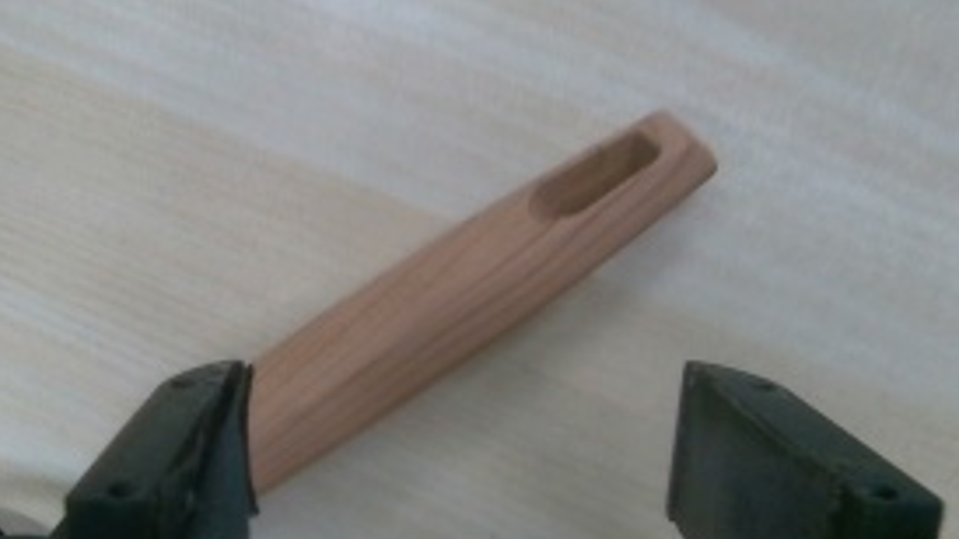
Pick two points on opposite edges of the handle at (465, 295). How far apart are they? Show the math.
Actual size: about 2.1 cm
Edges: (430, 241), (494, 338)
Apparent size = sqrt((494 - 430)^2 + (338 - 241)^2) = 116 px
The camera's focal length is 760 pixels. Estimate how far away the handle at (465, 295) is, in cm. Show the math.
Depth = focal length * actual size / apparent size = 760 * 2.1 / 116 = 13.8 cm
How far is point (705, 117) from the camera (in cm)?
13.4
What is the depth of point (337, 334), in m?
0.136
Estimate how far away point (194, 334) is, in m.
0.155
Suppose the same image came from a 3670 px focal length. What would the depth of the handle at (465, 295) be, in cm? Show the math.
Depth = focal length * actual size / apparent size = 3670 * 2.1 / 116 = 66.4 cm
